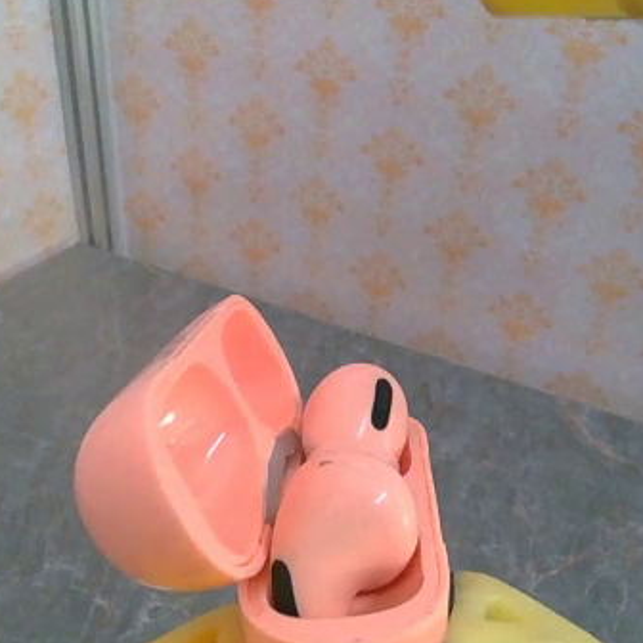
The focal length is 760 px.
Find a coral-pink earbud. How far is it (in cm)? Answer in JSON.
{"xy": [347, 517], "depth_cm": 7.5}
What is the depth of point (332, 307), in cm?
78.4
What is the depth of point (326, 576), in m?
0.074
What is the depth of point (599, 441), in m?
0.606
